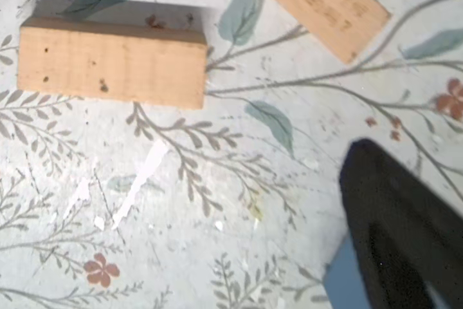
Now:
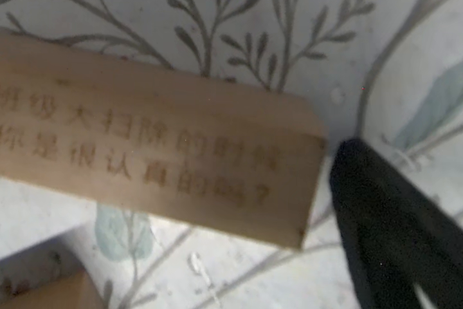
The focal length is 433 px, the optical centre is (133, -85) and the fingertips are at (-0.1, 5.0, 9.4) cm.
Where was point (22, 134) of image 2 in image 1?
out of view
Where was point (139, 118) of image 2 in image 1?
out of view
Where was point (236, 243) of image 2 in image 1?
[298, 60]
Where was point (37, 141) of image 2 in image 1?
out of view
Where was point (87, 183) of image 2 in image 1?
out of view
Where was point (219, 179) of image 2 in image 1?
[329, 8]
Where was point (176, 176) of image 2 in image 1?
out of view
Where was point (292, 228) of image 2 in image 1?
[350, 51]
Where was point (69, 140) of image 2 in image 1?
out of view
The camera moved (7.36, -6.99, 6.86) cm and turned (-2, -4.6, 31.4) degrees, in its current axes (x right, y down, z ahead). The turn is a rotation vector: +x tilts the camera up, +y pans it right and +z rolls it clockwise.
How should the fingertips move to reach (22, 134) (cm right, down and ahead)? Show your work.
Same point in image 1: out of view, so can't triangulate
Depth by eye ~ 9.3 cm
Right of the camera ~ -2.4 cm
Down from the camera ~ 4.4 cm
From the fingertips = (right, down, depth) - fingertips = (-2.4, 4.4, 9.3) - (-0.1, 5.0, 9.4) = (-2.3, -0.6, -0.1) cm
If I closed now, would that point be between the fingertips? maybe
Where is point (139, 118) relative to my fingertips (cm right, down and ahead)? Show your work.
Same point in image 1: out of view, so can't triangulate
Depth by eye ~ 9.0 cm
Right of the camera ~ 0.1 cm
Down from the camera ~ 4.0 cm
From the fingertips = (right, down, depth) - fingertips = (0.1, 4.0, 9.0) - (-0.1, 5.0, 9.4) = (0.2, -1.0, -0.4) cm
If I closed now, would that point be between the fingertips? maybe
